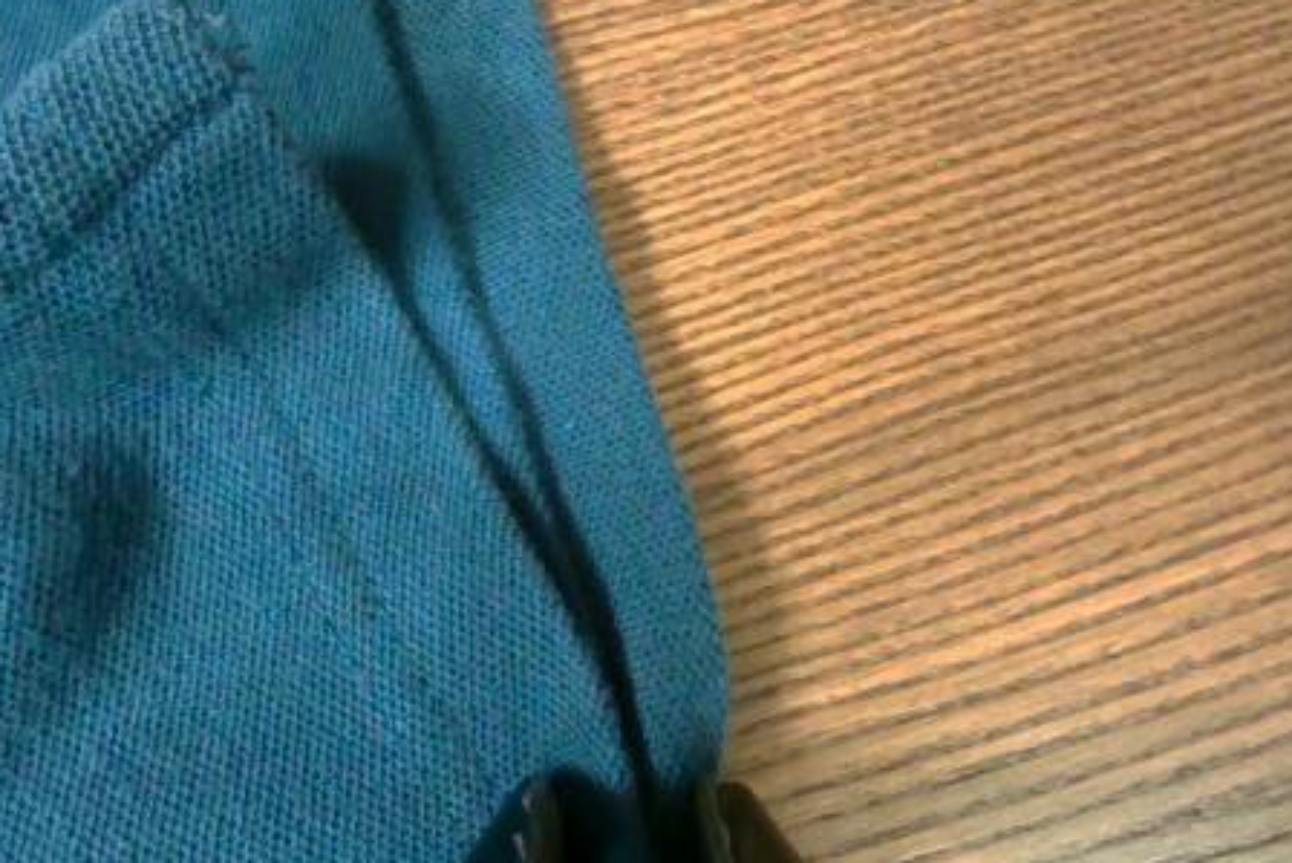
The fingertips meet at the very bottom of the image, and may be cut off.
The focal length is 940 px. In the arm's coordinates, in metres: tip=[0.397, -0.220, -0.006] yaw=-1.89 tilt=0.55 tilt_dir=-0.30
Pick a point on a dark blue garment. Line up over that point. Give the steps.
Dark blue garment: pixel (214, 526)
Spot straight below the gripper: (650, 816)
Offset right in the picture ≈ -0.049 m
Offset up in the picture ≈ 0.030 m
Picture right, in the arm's axes = (cos(yaw), sin(yaw)) = (cos(-1.89), sin(-1.89)) = (-0.314, -0.949)
Picture up, in the arm's axes = (-sin(yaw), cos(yaw)) = (0.949, -0.314)
Move = offset right × picture right + offset up × picture up = -0.049 × (-0.314, -0.949) + 0.030 × (0.949, -0.314) = (0.044, 0.037) m
New position = tip + move = (0.397, -0.220) + (0.044, 0.037) = (0.441, -0.183) m
Distance to move = √(0.044² + 0.037²) = 0.057 m
Already lined up (within 0.02 m)? 0.057 ≥ 0.02, so no
